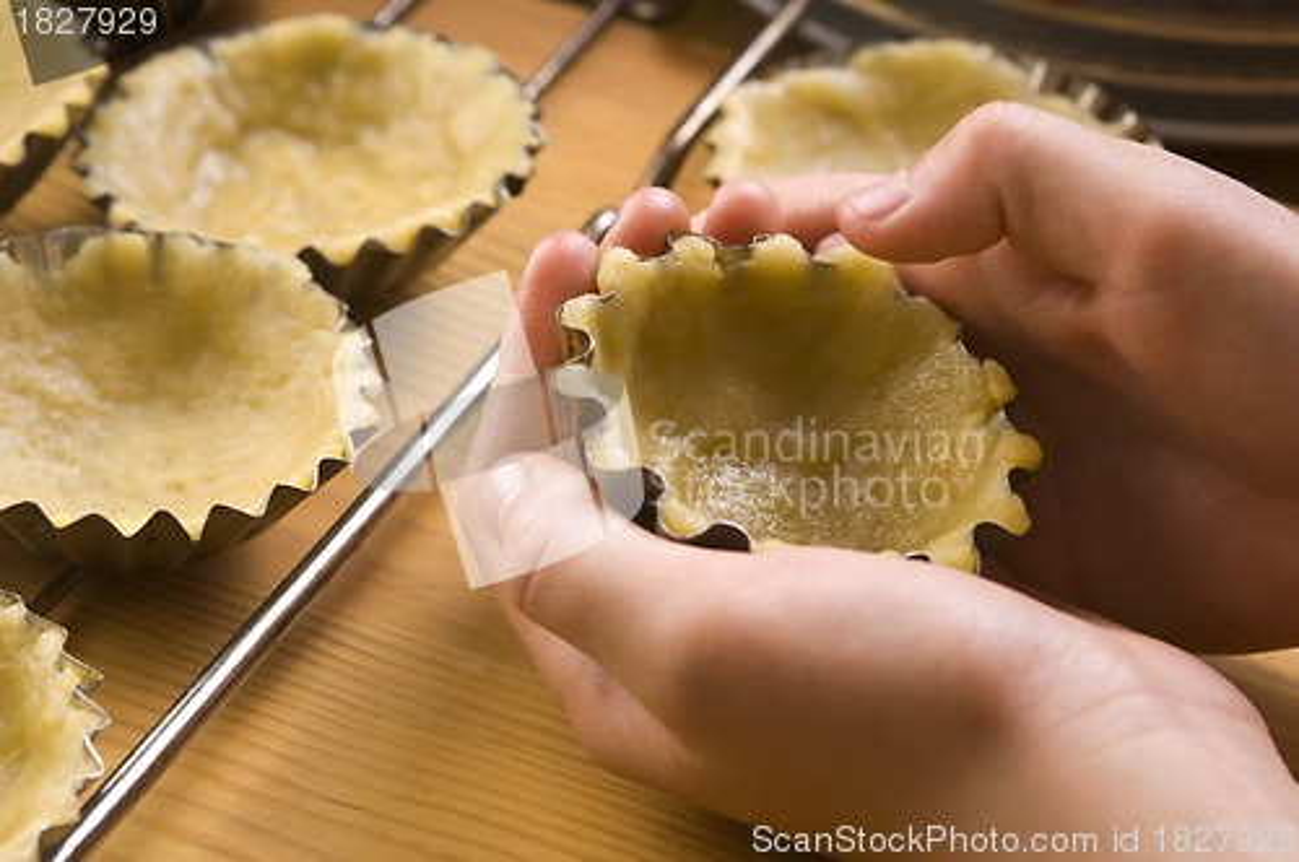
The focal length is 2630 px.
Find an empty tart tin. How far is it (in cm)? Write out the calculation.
Position in the image: (798, 401)
Edge pixels: (559, 312), (1022, 499)
Size in pixels = sqrt((1022 - 559)^2 + (499 - 312)^2) = 499 px
Real size ≈ 7.8 cm
Distance from the camera = focal length * real size / size in pixels = 2630 * 7.8 / 499 = 41.1 cm
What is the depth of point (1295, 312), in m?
0.38
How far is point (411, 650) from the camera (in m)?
0.43
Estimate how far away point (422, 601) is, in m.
0.44
